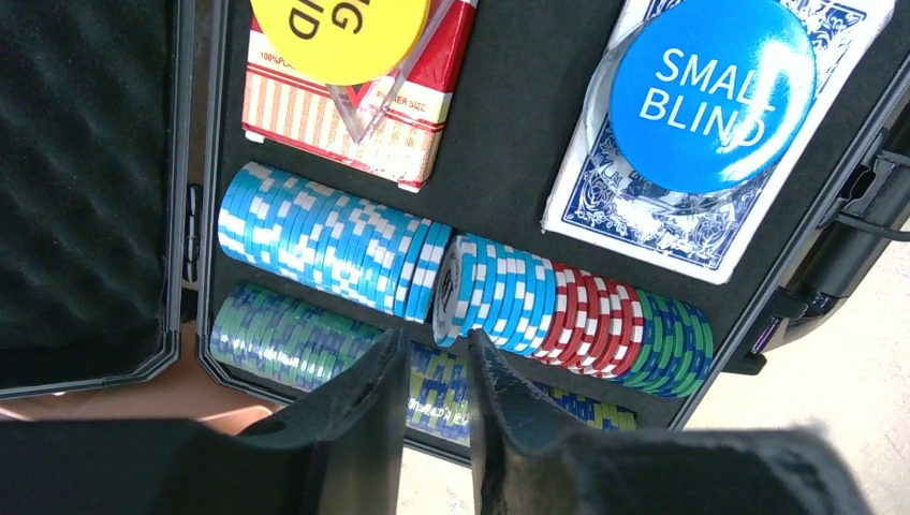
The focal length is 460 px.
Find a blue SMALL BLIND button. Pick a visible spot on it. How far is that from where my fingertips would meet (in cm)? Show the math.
Where the fingertips would meet: pixel (437, 340), depth ≈ 14.8 cm
Blue SMALL BLIND button: pixel (712, 96), depth ≈ 11.8 cm
Ahead = object depth - fingertip depth = 11.8 - 14.8 = -3.0 cm
Right of the fingertips ≈ 7.2 cm
Down from the fingertips ≈ -6.8 cm
Distance = sqrt(ahead^2 + right^2 + down^2) = sqrt((-3.0)^2 + 7.2^2 + (-6.8)^2) = 10.3 cm
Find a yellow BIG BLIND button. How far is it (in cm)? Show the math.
Location: (342, 42)
Edges: (270, 42), (414, 42)
Span in pixels = 414 - 270 = 144 px
Actual span ≈ 4.1 cm
Distance from the camera = focal length * actual span / span in pixels = 460 * 4.1 / 144 = 13.1 cm
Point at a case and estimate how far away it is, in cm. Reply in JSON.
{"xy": [112, 231], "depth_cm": 18.2}
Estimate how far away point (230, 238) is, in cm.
16.2
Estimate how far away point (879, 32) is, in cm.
12.2
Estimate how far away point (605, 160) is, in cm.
13.9
